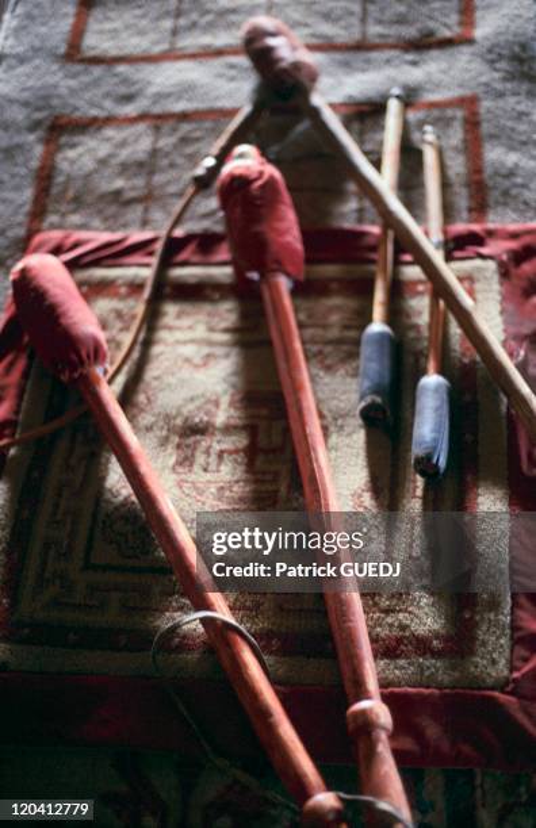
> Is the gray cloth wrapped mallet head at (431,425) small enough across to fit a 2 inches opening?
Yes
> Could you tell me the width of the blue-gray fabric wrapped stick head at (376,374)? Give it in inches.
0.9 inches
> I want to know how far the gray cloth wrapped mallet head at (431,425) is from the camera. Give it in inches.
29.9 inches
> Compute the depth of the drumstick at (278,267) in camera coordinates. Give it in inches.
32.4 inches
